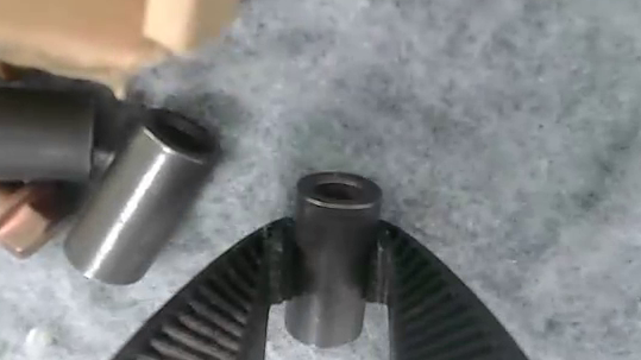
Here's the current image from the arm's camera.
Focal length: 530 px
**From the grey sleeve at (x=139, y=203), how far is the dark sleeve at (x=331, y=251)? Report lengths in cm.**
As the crow flies, the grey sleeve at (x=139, y=203) to the dark sleeve at (x=331, y=251) is 3.8 centimeters.

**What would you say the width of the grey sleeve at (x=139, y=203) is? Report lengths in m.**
The breadth of the grey sleeve at (x=139, y=203) is about 0.017 meters.

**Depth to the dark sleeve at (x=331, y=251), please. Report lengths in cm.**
From the viewpoint of this photo, the dark sleeve at (x=331, y=251) is 10.9 centimeters away.

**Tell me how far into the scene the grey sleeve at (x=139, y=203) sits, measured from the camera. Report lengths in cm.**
The z-distance from the camera to the grey sleeve at (x=139, y=203) is 10.4 centimeters.

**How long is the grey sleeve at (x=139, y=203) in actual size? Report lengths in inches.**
At full length, the grey sleeve at (x=139, y=203) measures close to 1.5 inches.

